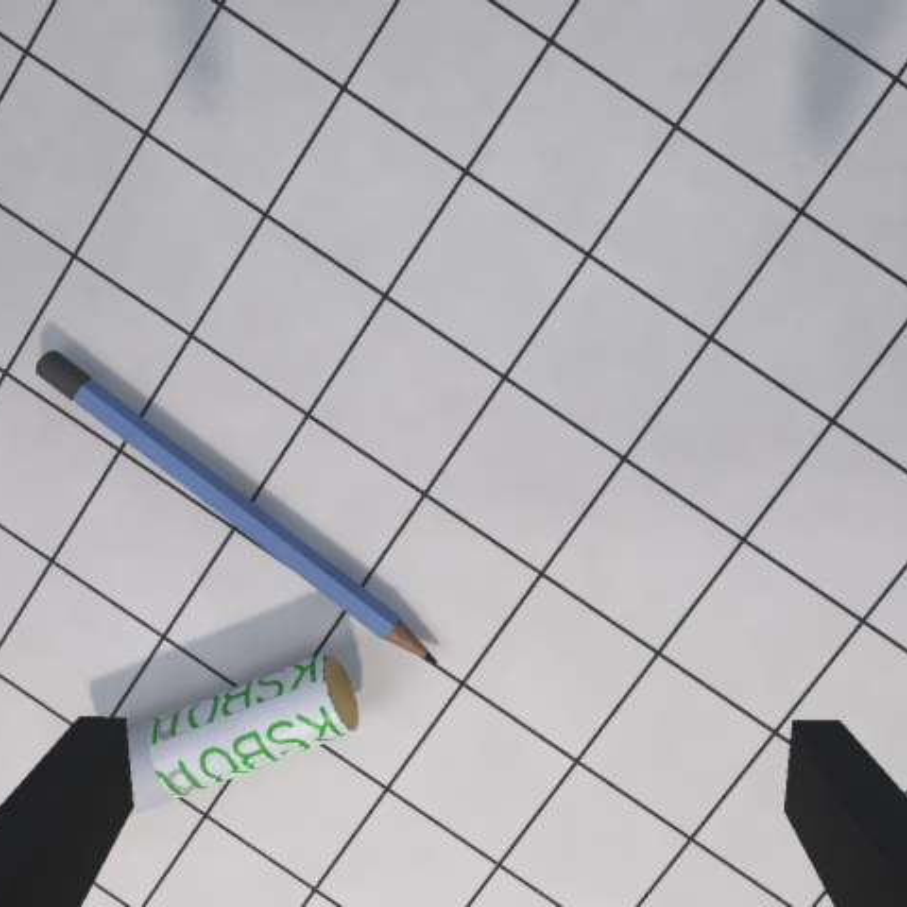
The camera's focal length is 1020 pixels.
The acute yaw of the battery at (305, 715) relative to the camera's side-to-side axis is 23°.
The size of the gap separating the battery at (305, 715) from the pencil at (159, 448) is 11 millimeters.
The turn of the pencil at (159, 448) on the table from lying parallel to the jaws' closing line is 38°.
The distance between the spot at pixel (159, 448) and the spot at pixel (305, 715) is 75 millimeters.
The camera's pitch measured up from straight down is 9°.
